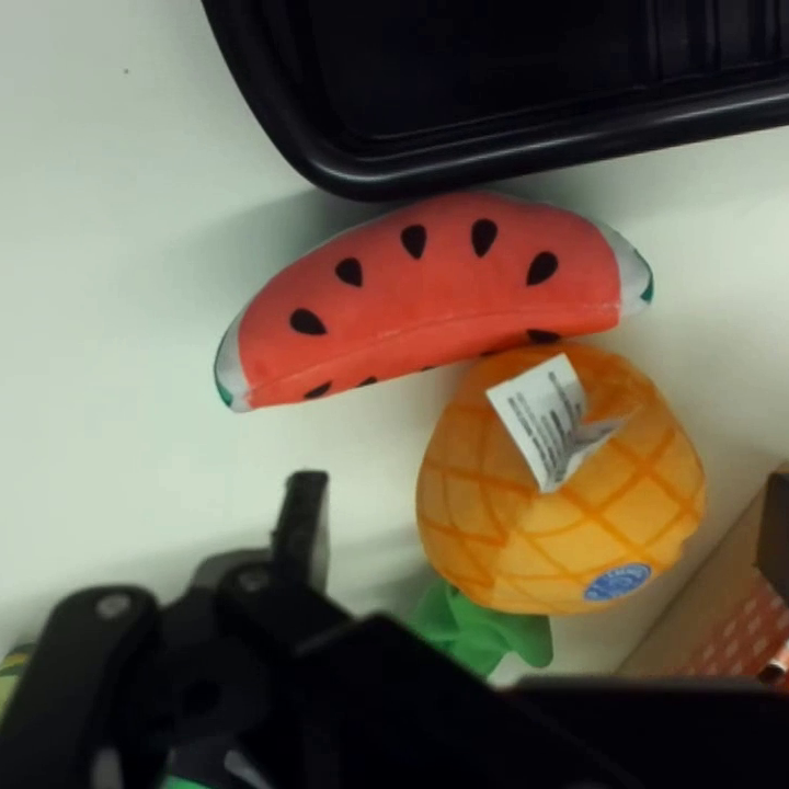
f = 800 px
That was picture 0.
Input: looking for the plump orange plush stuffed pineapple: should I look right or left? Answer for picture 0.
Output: right
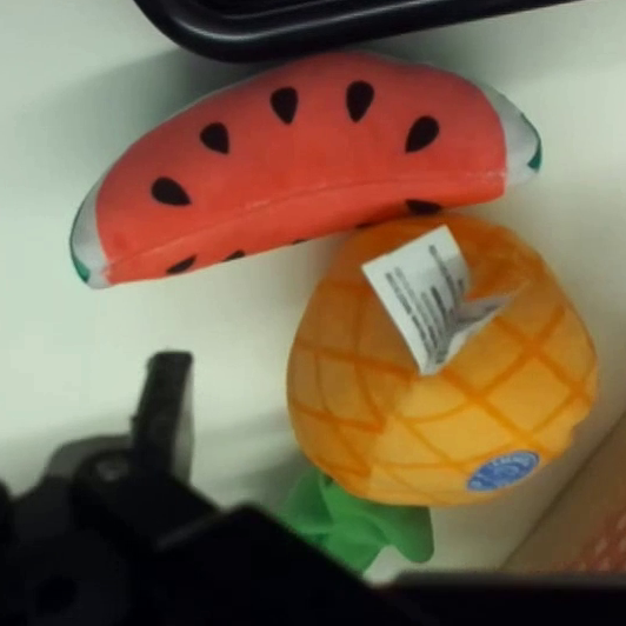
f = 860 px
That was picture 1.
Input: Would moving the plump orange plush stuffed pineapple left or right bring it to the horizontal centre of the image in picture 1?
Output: left
